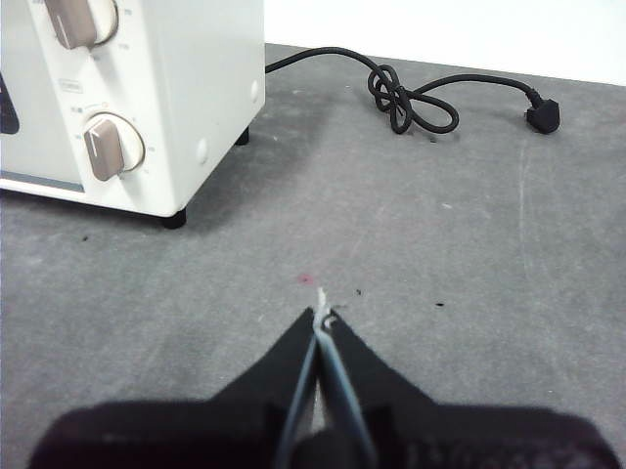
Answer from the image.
**Question:** How far is point (458, 393) from where the picture was taken, in m? Leave out the unit.
**Answer:** 0.236

**Question:** Distance between point (458, 393) and point (594, 273) please
Give it in m. Leave out the unit.
**Answer:** 0.162

**Question:** How far is point (374, 405) from point (585, 169), in m? Leave out the unit.
**Answer:** 0.464

**Question:** What's the range from the camera to point (374, 405), in m? Leave out the unit.
**Answer:** 0.077

**Question:** I'd like to know how much farther point (26, 363) is than point (297, 325) from where the camera is. Give it in m. Leave out the unit.
**Answer:** 0.118

